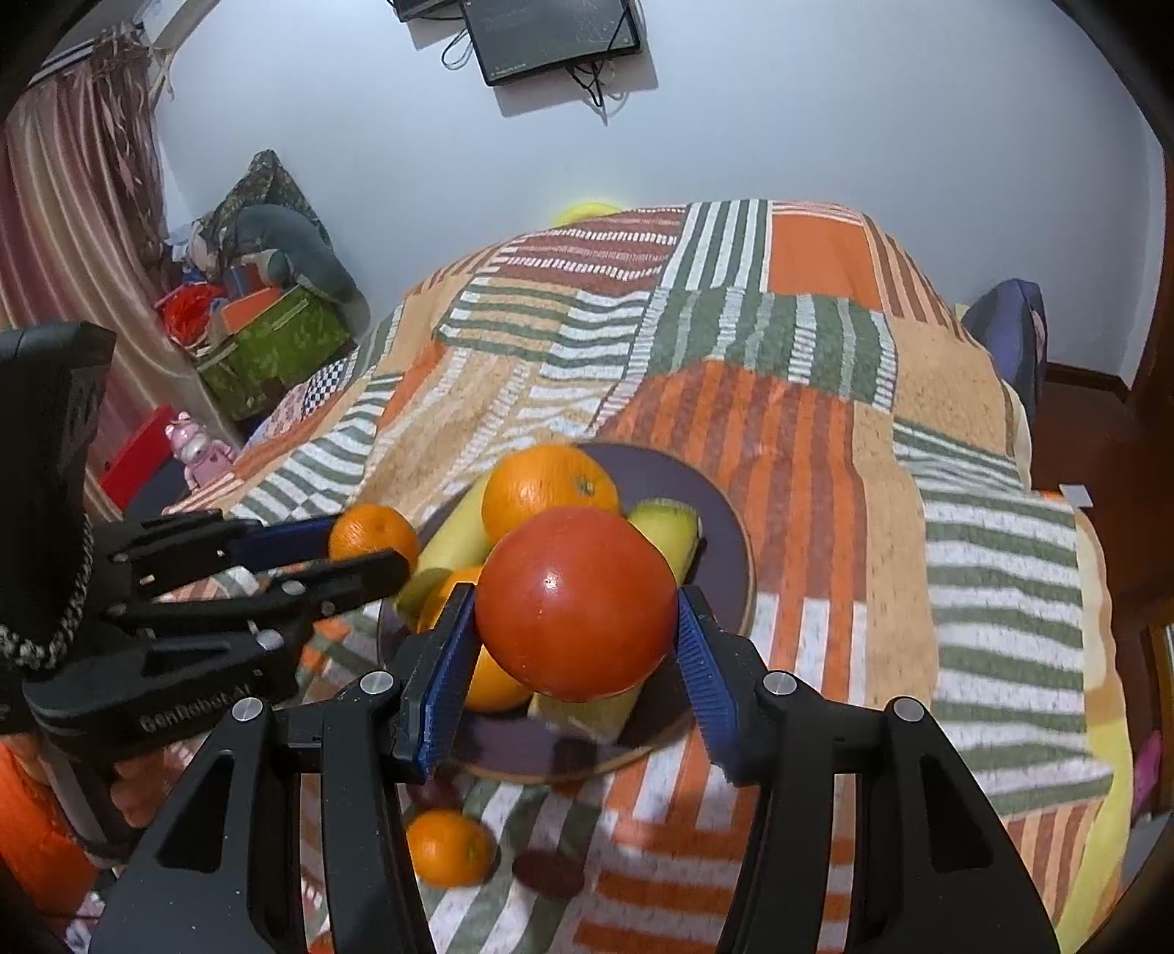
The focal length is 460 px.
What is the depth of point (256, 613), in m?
0.099
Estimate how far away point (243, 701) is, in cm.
6.1
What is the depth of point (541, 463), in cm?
20.3
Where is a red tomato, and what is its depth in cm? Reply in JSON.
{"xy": [577, 597], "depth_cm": 9.9}
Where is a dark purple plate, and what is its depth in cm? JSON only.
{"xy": [511, 746], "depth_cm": 16.6}
